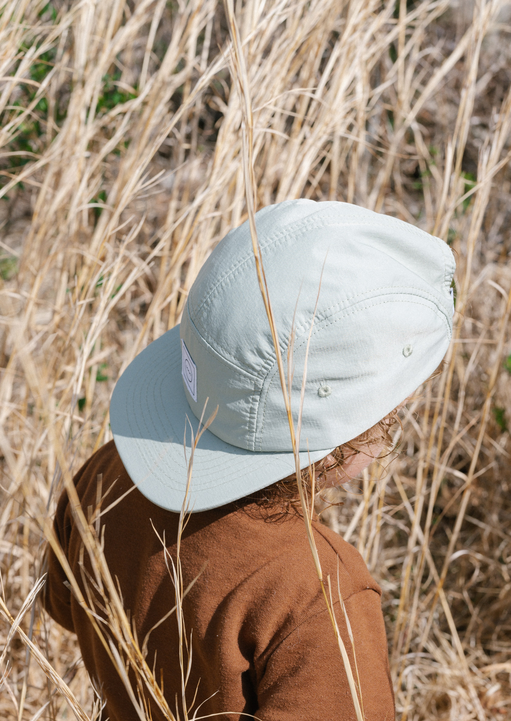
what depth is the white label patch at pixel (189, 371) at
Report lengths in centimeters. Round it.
It's roughly 51 cm from the lens.
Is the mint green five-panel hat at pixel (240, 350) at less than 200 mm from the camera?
no
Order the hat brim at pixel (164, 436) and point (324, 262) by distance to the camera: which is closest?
The closer one is point (324, 262).
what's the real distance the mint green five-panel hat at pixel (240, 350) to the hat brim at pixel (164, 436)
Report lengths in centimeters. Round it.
They're about 8 cm apart.
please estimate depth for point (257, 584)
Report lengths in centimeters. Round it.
That's 46 cm.
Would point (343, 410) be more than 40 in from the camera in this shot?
no
